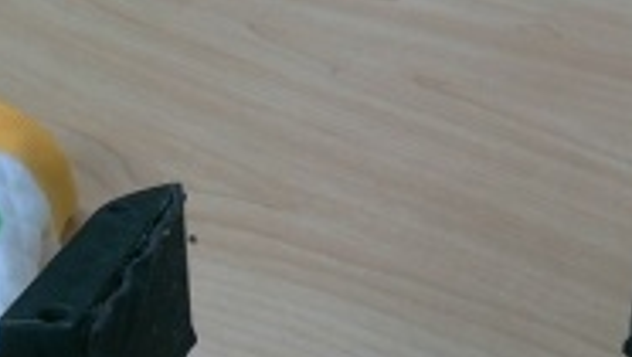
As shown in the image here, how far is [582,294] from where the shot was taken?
0.796ft

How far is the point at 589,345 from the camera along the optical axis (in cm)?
22.9

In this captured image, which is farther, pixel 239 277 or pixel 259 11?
pixel 259 11

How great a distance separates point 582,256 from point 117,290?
21.1cm

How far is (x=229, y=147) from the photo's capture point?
30.6 centimetres

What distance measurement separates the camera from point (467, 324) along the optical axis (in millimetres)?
239

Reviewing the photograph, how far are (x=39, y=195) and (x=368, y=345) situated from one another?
0.376 ft

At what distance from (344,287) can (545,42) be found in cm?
16.2

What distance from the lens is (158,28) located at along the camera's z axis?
37.0 centimetres

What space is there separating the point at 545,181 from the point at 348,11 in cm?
14.2

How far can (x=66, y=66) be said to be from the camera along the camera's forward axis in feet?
1.17

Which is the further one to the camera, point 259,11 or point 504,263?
point 259,11

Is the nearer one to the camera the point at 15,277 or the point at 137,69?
the point at 15,277

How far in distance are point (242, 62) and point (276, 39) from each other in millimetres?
23

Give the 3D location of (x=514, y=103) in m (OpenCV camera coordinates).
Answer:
(0.085, -0.032, 0.310)

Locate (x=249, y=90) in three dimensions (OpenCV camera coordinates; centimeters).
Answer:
(-2.9, -3.9, 33.2)

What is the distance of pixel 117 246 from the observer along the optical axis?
8.3 centimetres

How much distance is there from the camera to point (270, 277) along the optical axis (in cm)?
25.9

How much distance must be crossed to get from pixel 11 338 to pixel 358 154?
0.24 metres

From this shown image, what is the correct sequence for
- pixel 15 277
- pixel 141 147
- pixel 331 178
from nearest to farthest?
pixel 15 277
pixel 331 178
pixel 141 147

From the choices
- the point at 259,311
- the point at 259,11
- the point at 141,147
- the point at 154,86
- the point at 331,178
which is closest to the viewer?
the point at 259,311

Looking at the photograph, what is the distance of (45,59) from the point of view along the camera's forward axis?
0.36 metres

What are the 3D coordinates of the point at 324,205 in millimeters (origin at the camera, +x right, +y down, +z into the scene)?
(4, 10, 280)
